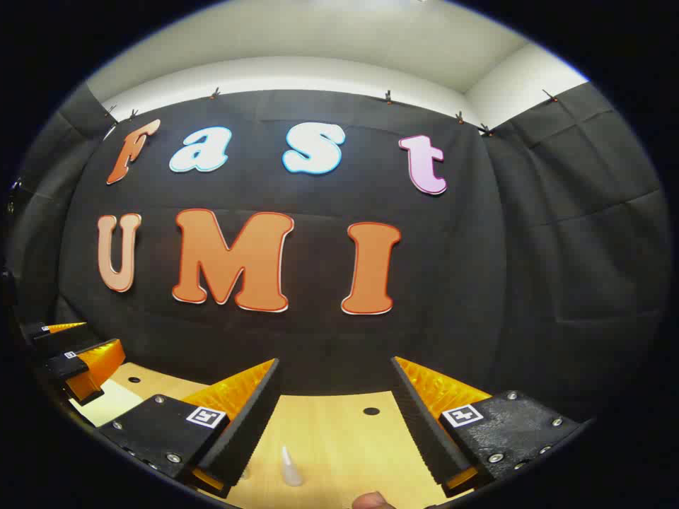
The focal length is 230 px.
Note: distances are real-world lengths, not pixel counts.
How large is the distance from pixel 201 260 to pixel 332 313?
40.9cm

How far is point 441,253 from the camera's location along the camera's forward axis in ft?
2.22

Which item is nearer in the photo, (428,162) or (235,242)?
(235,242)

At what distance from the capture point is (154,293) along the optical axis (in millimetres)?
521

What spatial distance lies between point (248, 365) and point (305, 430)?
28.3 cm

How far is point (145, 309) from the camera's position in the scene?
510 millimetres

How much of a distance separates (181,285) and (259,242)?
286 mm

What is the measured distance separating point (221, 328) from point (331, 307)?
0.33m

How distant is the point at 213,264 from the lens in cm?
56.1

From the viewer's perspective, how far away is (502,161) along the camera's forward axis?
0.66 m

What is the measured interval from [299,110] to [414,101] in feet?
1.75

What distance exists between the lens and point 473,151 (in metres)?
0.70

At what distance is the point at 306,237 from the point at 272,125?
1.569ft

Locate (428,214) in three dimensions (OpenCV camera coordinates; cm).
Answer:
(28.6, -14.6, 67.6)

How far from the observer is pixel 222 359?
560mm

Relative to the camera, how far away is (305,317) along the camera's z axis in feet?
1.98

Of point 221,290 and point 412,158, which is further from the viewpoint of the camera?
point 412,158

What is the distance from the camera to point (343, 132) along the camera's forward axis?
0.66 meters

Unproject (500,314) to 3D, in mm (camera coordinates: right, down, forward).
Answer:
(605, 247, 665)

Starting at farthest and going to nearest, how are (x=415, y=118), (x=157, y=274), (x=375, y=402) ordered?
(x=415, y=118) → (x=375, y=402) → (x=157, y=274)

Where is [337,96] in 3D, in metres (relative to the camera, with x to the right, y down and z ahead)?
(-0.001, -0.710, 0.690)

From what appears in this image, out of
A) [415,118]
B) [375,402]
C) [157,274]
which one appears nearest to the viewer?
[157,274]

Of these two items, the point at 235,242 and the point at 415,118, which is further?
the point at 415,118
